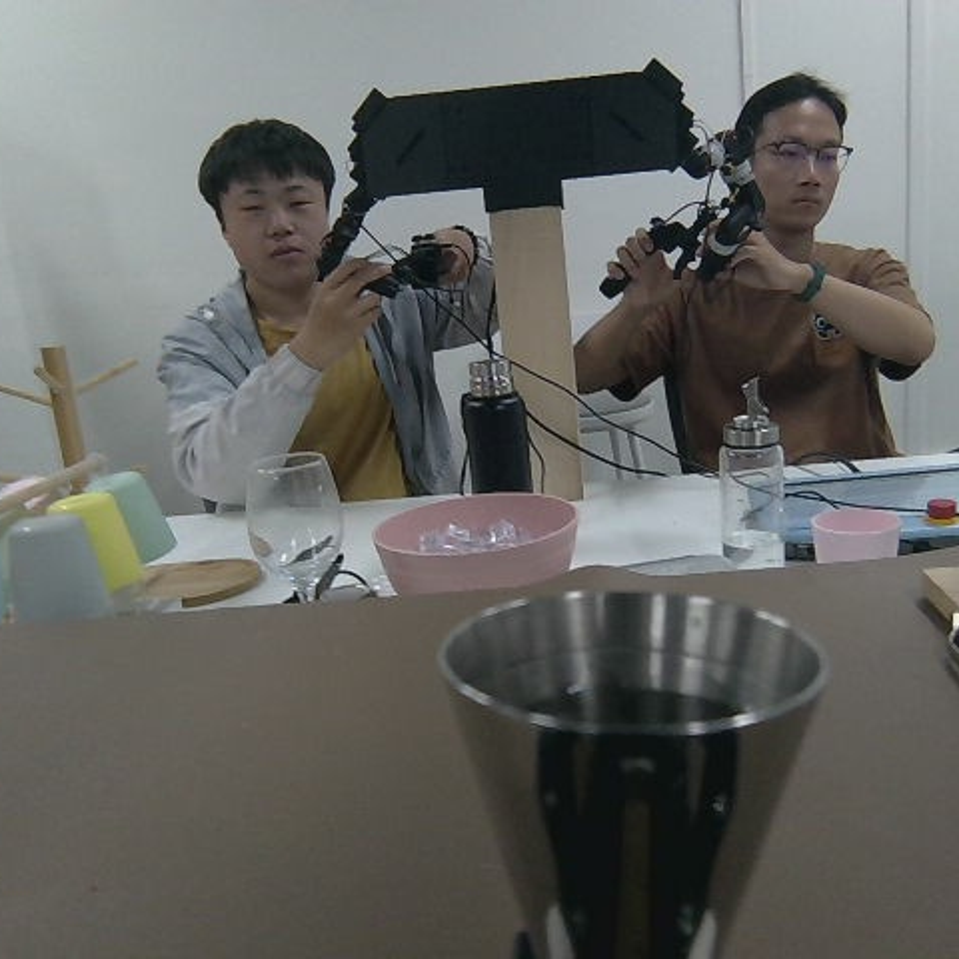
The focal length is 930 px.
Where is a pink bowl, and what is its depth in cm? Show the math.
Position in the image: (458, 570)
Opposite edges: (379, 550), (574, 533)
Span in the image = √((574 - 379)² + (550 - 533)²) = 196 px
True span ≈ 17.4 cm
Depth = focal length · true span / span in the image = 930 · 17.4 / 196 = 82.6 cm
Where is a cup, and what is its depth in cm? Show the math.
Position in the image: (850, 534)
Opposite edges: (814, 535), (898, 535)
Span in the image = 898 - 814 = 84 px
True span ≈ 6.9 cm
Depth = focal length · true span / span in the image = 930 · 6.9 / 84 = 76.4 cm
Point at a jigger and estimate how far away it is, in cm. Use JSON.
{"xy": [600, 834], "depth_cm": 16.5}
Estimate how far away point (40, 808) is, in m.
0.449
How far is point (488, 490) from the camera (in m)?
1.046
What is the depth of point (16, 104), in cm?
235.4
